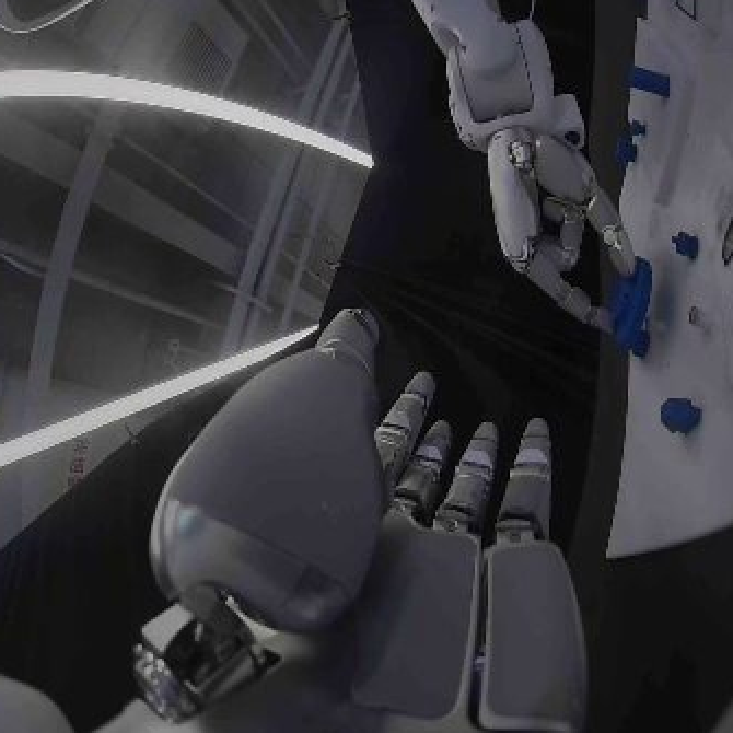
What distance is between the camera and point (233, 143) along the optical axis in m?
1.993

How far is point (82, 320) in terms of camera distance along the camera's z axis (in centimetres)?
152.6

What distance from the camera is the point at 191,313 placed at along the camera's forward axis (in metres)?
2.102

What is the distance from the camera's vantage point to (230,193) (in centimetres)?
210.1

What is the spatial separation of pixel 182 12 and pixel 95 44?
732mm

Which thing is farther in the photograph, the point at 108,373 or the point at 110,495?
the point at 108,373

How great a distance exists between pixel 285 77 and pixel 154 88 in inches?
72.68

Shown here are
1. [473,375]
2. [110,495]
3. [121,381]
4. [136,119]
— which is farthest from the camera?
[121,381]

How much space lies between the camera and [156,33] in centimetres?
123.0

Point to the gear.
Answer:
(629, 300)

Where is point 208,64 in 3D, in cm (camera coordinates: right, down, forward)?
(-118.6, -189.1, 164.2)

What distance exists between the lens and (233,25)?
1686mm

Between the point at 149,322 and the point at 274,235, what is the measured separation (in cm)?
123.6

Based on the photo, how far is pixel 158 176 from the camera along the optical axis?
1.587 meters

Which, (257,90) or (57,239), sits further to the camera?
(257,90)

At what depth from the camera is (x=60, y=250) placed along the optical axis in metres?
1.082

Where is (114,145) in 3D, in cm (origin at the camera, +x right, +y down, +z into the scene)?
(-160.2, -112.5, 126.7)

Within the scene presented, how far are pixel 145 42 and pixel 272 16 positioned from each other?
4.347ft
